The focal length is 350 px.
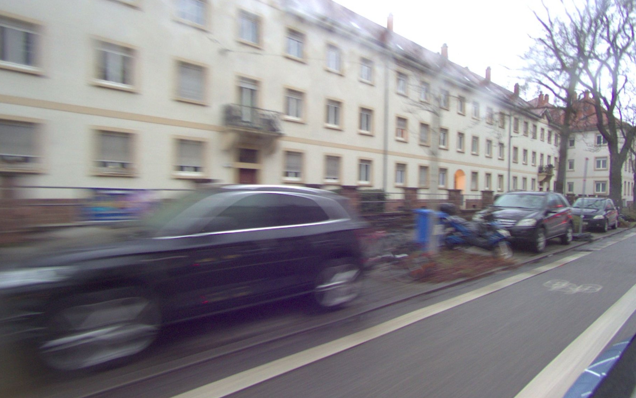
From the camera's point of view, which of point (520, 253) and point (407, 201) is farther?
point (407, 201)

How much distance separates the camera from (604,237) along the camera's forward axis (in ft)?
45.1

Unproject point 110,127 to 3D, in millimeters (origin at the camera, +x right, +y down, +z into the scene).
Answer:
(-7398, -2427, 12369)

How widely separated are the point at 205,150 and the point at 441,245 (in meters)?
10.1

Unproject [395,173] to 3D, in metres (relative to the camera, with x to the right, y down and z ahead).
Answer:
(5.05, -1.64, 23.07)

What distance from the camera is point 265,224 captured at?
4.13 metres

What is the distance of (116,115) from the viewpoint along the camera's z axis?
12.5 m

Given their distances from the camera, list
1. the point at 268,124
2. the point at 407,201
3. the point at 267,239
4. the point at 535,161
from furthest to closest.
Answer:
the point at 535,161 > the point at 268,124 > the point at 407,201 > the point at 267,239

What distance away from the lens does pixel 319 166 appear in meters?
18.8

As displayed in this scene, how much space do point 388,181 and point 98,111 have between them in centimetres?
1625

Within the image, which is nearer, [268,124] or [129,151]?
[129,151]

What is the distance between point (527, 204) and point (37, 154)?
53.9ft

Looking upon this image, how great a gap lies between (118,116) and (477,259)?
40.9ft

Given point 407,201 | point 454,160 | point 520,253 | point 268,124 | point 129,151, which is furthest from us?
point 454,160

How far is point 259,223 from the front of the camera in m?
4.05

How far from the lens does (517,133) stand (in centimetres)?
3630

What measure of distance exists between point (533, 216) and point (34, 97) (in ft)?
51.0

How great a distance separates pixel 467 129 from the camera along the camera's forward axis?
29285 mm

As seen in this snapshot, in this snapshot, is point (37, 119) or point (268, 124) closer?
point (37, 119)

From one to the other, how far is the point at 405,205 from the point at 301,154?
6337 millimetres

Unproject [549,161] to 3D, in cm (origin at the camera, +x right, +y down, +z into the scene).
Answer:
(2808, -433, 4264)

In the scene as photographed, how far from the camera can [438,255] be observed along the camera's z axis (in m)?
8.08

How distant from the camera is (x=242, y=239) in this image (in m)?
3.86
